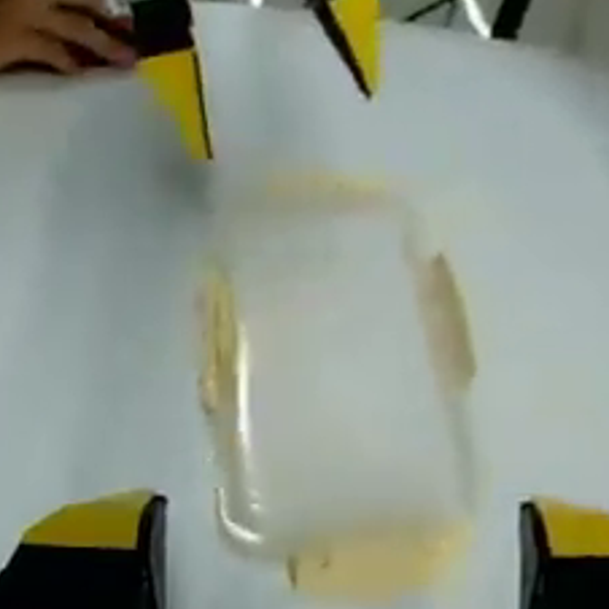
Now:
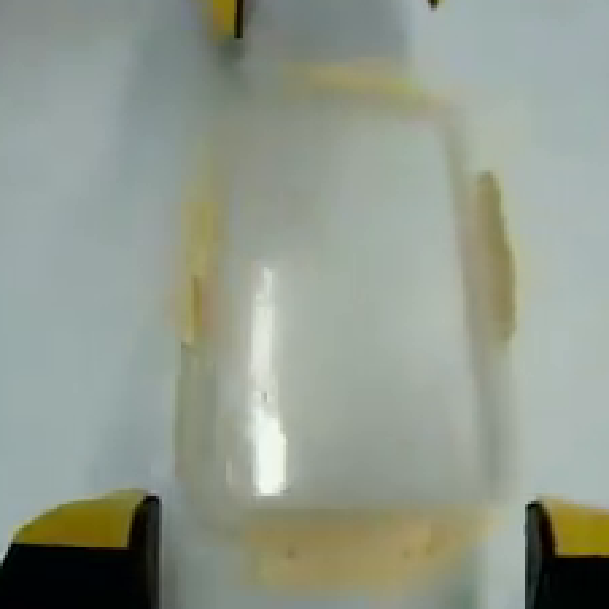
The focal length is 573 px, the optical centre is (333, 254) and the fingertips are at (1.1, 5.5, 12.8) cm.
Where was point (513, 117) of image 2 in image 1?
[456, 201]
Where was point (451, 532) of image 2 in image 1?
[439, 544]
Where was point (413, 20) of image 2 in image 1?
[354, 115]
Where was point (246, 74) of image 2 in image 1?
[219, 178]
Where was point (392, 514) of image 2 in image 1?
[385, 531]
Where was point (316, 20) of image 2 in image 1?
[272, 123]
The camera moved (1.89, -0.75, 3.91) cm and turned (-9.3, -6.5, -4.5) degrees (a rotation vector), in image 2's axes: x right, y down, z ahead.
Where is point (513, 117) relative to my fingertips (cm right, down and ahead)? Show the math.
In image 1: (456, 201)
Lens distortion: too large to triangulate
Depth ~ 25.2 cm
Right of the camera ~ 8.3 cm
Down from the camera ~ -6.4 cm
From the fingertips = (right, down, depth) - fingertips = (8.3, -6.4, 25.2) - (1.1, 5.5, 12.8) = (7.2, -11.9, 12.4) cm
Between the fingers? no
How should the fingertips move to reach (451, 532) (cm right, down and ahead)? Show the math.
In image 1: (439, 544)
Lens distortion: too large to triangulate
Depth ~ 16.3 cm
Right of the camera ~ 3.7 cm
Down from the camera ~ 8.8 cm
From the fingertips = (right, down, depth) - fingertips = (3.7, 8.8, 16.3) - (1.1, 5.5, 12.8) = (2.6, 3.3, 3.5) cm
Between the fingers? no
